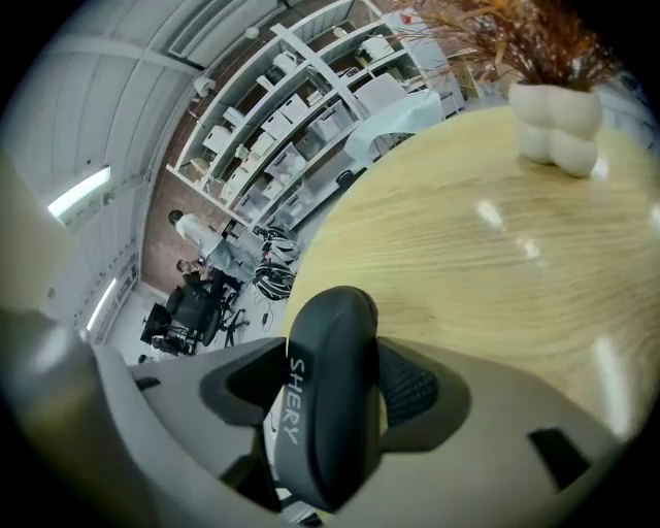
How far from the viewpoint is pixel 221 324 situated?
1704 mm

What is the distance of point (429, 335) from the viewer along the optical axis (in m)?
0.10

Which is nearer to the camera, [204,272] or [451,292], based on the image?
[451,292]

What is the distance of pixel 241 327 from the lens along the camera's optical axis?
1885 millimetres

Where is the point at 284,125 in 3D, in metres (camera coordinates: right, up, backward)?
(-0.459, 1.366, -1.252)

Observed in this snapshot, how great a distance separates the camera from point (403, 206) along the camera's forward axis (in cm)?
17.2

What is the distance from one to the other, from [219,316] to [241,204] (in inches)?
55.32

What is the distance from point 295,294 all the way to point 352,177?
1692 mm

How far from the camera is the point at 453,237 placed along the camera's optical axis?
11.5 cm

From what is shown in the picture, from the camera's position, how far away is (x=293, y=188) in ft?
6.14

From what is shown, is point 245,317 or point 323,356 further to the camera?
point 245,317

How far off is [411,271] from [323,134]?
1.81m

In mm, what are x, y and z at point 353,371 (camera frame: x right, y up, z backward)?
(13, -60, -72)

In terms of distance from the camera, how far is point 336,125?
131.6cm

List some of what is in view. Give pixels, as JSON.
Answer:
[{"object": "vase", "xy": [557, 129]}, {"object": "case", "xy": [332, 414]}]

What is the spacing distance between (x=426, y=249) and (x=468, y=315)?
0.07 meters

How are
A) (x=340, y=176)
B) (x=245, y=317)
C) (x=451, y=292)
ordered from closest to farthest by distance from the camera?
(x=451, y=292) < (x=340, y=176) < (x=245, y=317)

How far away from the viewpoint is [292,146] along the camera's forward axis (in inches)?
53.92
